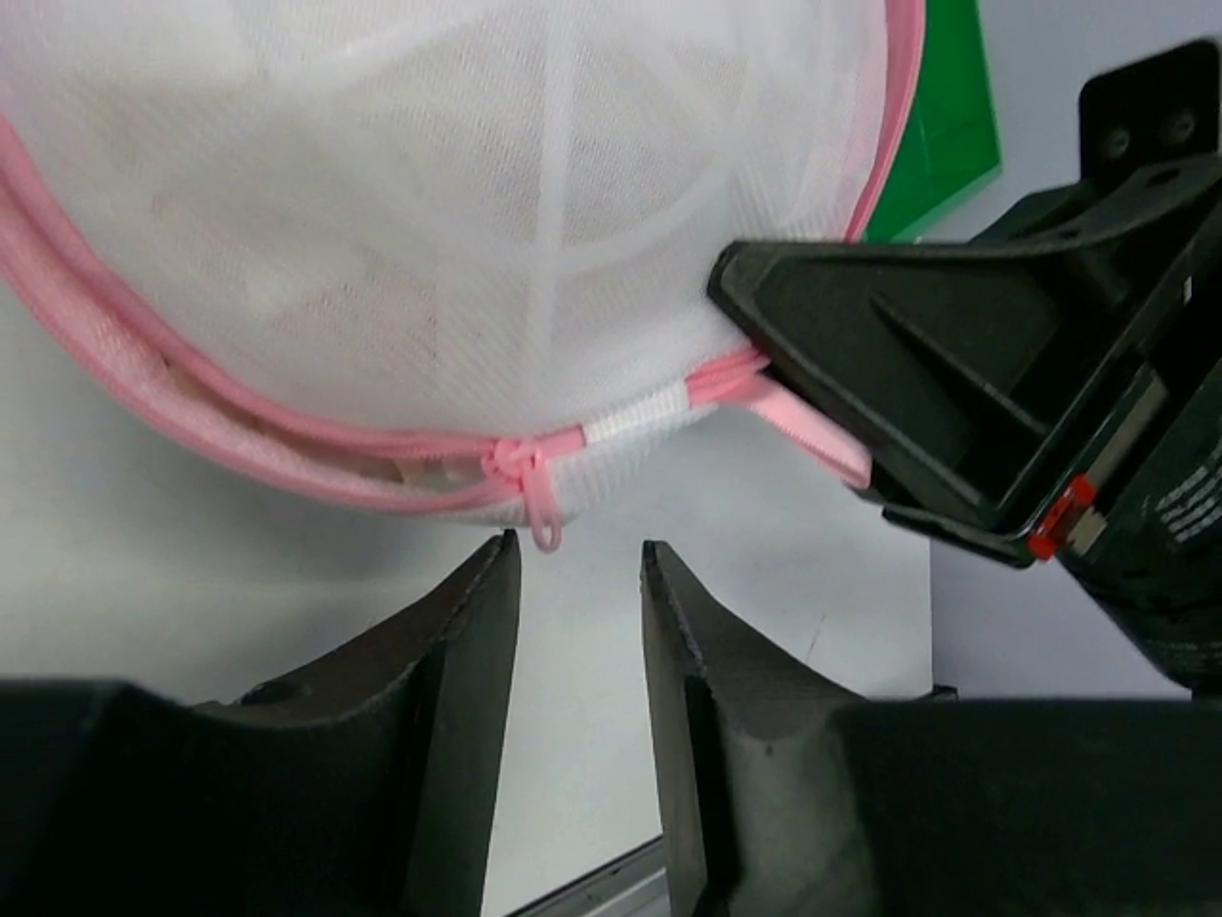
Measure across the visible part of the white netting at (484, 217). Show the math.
Physical span ≈ 13.5 cm
Edge pixels: (73, 217), (848, 217)
Span in the image = 848 - 73 = 775 px
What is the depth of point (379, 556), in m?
0.237
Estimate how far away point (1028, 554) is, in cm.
15.8
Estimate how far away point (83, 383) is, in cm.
17.7
